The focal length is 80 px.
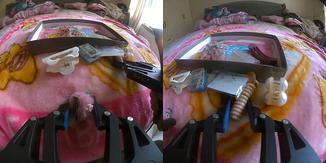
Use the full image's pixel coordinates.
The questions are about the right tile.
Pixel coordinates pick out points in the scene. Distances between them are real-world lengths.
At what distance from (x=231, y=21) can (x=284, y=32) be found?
904 mm

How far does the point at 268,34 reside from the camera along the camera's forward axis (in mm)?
256

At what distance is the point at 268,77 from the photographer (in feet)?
0.418

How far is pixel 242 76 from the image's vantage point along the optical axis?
124mm

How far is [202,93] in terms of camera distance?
0.127m

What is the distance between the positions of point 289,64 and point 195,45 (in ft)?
1.094

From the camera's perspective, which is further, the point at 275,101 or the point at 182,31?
the point at 182,31

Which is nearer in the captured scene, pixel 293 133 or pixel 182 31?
pixel 293 133

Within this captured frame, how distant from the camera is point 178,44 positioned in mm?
495

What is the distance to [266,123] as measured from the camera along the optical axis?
0.210 feet

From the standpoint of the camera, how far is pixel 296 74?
0.485 feet

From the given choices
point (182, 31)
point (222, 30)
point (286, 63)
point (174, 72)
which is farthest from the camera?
point (182, 31)

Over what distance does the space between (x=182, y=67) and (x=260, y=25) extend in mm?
996

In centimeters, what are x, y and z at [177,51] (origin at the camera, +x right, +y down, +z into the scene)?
(-41.3, -19.3, 31.7)

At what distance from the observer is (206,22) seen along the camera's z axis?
99.8 centimetres

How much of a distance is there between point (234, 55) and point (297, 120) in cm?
18.5

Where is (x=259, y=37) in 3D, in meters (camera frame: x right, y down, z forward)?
(0.064, -0.176, 0.272)
